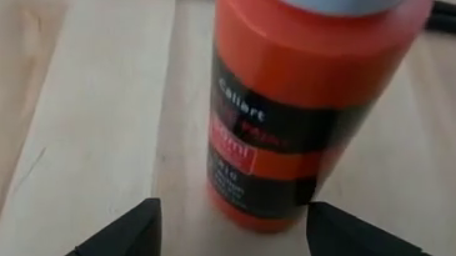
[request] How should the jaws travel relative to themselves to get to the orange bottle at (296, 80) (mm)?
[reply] Right: 5 mm, up: 44 mm, back: 35 mm
